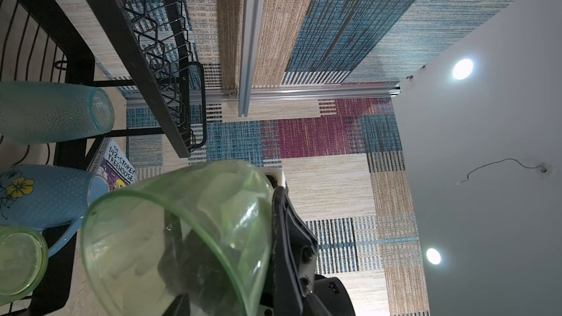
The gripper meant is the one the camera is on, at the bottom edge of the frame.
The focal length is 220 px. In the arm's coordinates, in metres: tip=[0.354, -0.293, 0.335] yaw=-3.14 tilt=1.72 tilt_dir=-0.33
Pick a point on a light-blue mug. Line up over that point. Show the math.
Light-blue mug: pixel (42, 194)
Where the gripper would land: left of the picture
Error right in the picture ≈ -0.185 m, after correcting for the viewing angle (in raw pixels, the point is right of the landing spot)
Error up in the picture ≈ 0.098 m
Picture right, in the arm's axes = (cos(yaw), sin(yaw)) = (cos(-3.14), sin(-3.14)) = (-1.000, -0.002)
Picture up, in the arm's axes = (-sin(yaw), cos(yaw)) = (0.002, -1.000)
Move = error right × picture right + error up × picture up = -0.185 × (-1.000, -0.002) + 0.098 × (0.002, -1.000) = (0.185, -0.098) m
Target = tip + move = (0.354, -0.293) + (0.185, -0.098) = (0.539, -0.391) m
Distance to move = √(0.185² + (-0.098)²) = 0.209 m
Lined up before moving (within 0.02 m)? 0.209 ≥ 0.02, so no
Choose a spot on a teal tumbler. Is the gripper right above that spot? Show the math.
Teal tumbler: pixel (51, 111)
Where the gripper would land: left of the picture
Error right in the picture ≈ -0.259 m, after correcting for the viewing angle (in raw pixels, the point is right of the landing spot)
Error up in the picture ≈ 0.035 m
Picture right, in the arm's axes = (cos(yaw), sin(yaw)) = (cos(-3.14), sin(-3.14)) = (-1.000, -0.002)
Picture up, in the arm's axes = (-sin(yaw), cos(yaw)) = (0.002, -1.000)
Move = error right × picture right + error up × picture up = -0.259 × (-1.000, -0.002) + 0.035 × (0.002, -1.000) = (0.259, -0.034) m
Target = tip + move = (0.354, -0.293) + (0.259, -0.034) = (0.613, -0.327) m
Distance to move = √(0.259² + (-0.034)²) = 0.261 m
Lined up (within 0.02 m)? 0.261 ≥ 0.02, so no
